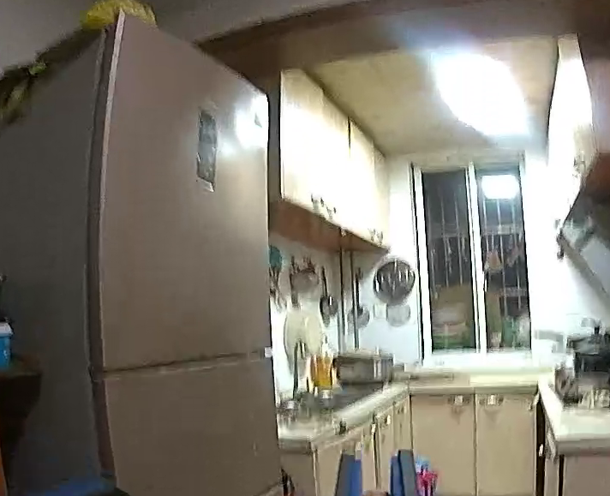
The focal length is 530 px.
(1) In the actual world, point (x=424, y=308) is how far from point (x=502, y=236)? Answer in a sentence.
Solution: The distance from point (x=424, y=308) to point (x=502, y=236) is 0.74 m.
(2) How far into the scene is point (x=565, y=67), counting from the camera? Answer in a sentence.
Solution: Measured from the camera, point (x=565, y=67) is 1.88 m away.
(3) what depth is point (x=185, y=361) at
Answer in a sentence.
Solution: From the viewpoint of this photo, point (x=185, y=361) is 1.03 m away.
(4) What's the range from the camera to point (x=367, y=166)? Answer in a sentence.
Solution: Looking through the camera, point (x=367, y=166) is about 3.22 m away.
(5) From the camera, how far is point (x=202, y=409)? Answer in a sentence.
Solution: The distance from the camera to point (x=202, y=409) is 1.05 m.
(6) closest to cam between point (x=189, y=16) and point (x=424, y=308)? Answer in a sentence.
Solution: Of point (x=424, y=308) and point (x=189, y=16), the one nearer the lens is point (x=189, y=16).
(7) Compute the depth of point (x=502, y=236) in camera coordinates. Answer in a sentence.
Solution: Relative to the camera, point (x=502, y=236) sits at a depth of 3.43 m.
